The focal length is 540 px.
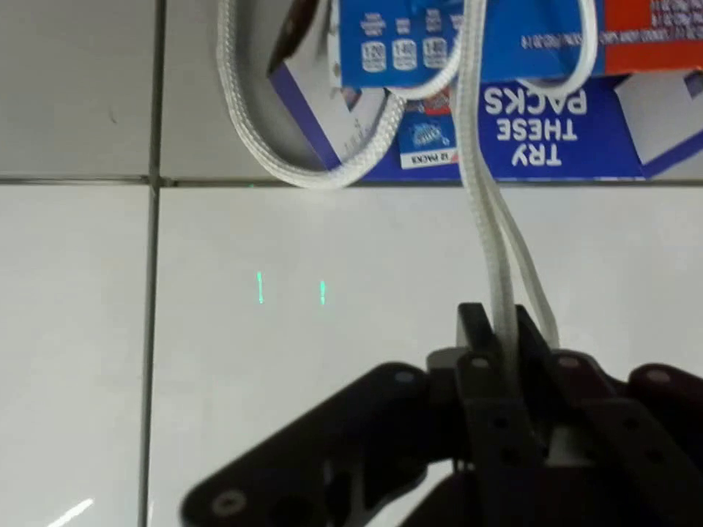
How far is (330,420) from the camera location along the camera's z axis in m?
0.105

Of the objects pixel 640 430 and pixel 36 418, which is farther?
pixel 36 418

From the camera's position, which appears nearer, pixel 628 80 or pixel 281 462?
pixel 281 462

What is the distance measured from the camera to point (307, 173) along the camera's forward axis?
39.9 centimetres

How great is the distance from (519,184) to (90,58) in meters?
0.334

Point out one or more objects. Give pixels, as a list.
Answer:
- strings [470, 139]

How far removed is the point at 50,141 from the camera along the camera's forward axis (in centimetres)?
40.7

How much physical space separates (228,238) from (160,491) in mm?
182

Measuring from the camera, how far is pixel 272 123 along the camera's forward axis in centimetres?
41.2

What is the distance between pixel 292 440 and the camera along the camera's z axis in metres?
0.100

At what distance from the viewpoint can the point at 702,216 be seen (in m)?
0.401

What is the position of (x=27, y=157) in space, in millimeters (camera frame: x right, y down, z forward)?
(-230, -76, 405)

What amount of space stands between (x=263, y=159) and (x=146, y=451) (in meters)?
0.222

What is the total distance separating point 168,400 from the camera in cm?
38.9

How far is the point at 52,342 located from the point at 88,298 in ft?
0.123

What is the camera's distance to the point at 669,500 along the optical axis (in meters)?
0.073

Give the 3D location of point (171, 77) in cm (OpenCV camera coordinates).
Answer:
(-13.3, -13.8, 41.4)

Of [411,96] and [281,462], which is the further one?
[411,96]
